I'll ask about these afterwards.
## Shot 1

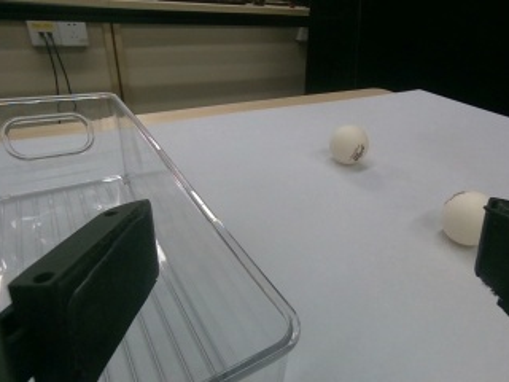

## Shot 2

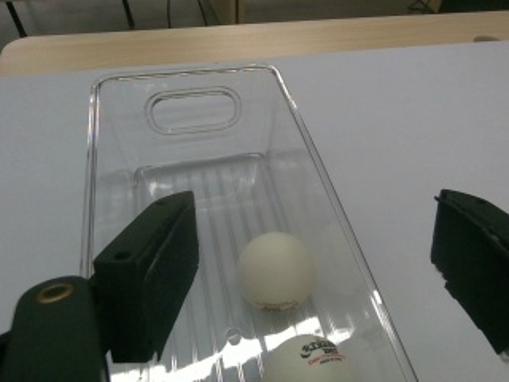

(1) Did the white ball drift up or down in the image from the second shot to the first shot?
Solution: up
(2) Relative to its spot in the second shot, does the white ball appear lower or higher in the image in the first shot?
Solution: higher
